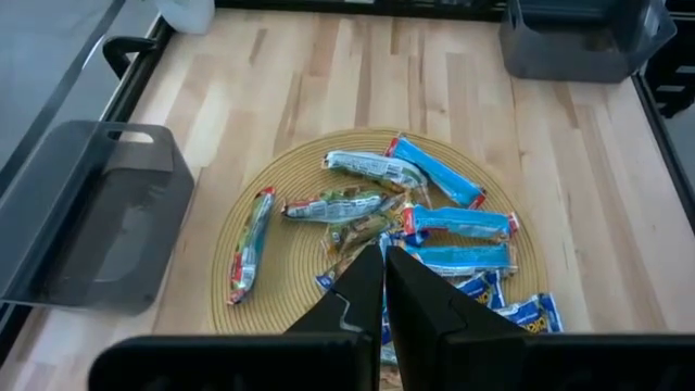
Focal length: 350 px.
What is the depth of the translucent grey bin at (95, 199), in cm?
38.6
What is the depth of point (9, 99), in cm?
160.9
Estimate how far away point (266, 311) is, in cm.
36.0
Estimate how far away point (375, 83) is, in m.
0.514
